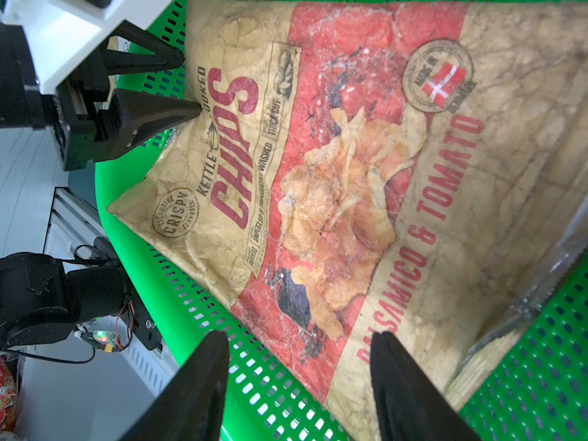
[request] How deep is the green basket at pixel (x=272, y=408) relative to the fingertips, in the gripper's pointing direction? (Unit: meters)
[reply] 0.033
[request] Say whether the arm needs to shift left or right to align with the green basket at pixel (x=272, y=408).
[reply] left
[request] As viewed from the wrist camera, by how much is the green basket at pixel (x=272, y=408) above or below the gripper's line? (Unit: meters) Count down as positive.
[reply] 0.099
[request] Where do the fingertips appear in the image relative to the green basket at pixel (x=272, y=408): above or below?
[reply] above
